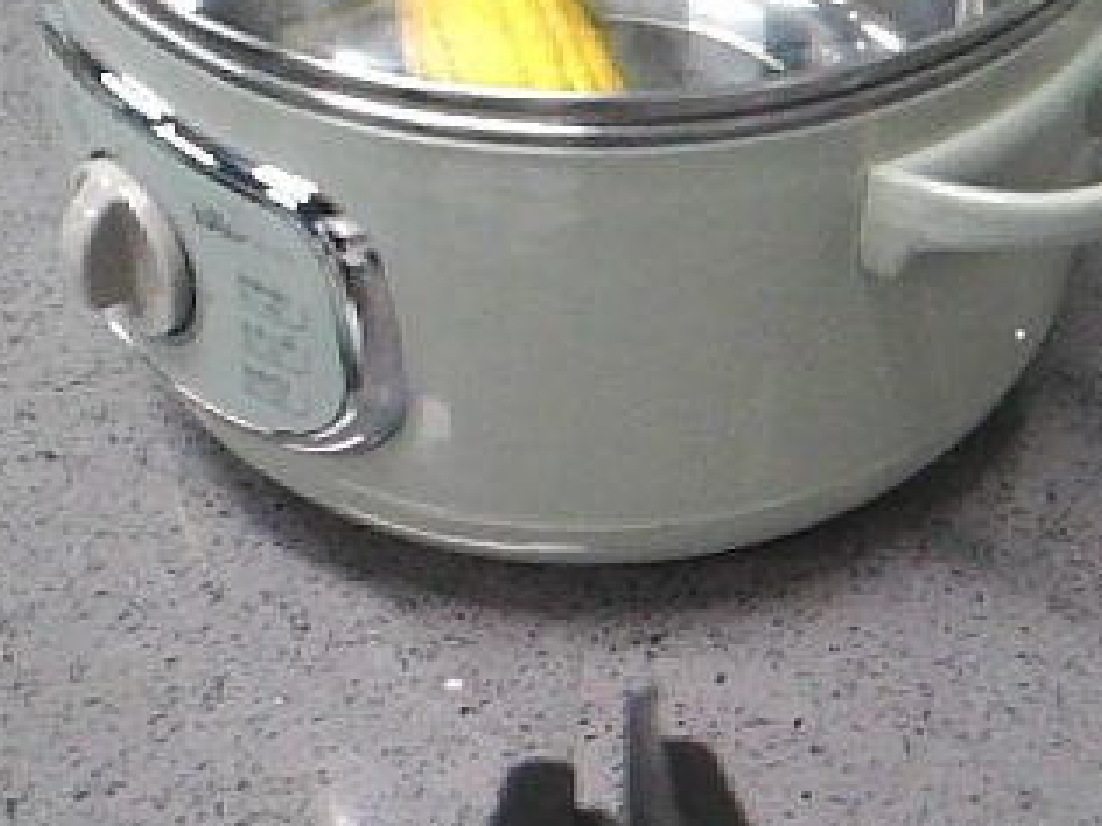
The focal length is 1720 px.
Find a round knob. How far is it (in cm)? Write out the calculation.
Pixel: (117, 236)
Edge pixels: (81, 170), (163, 333)
Span in pixels = sqrt((163 - 81)^2 + (333 - 170)^2) = 182 px
Actual span: about 3.7 cm
Depth = focal length * actual span / span in pixels = 1720 * 3.7 / 182 = 35.0 cm
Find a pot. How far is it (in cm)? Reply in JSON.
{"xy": [669, 306], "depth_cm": 32.6}
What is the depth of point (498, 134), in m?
0.303
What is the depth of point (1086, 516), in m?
0.420
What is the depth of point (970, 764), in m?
0.369
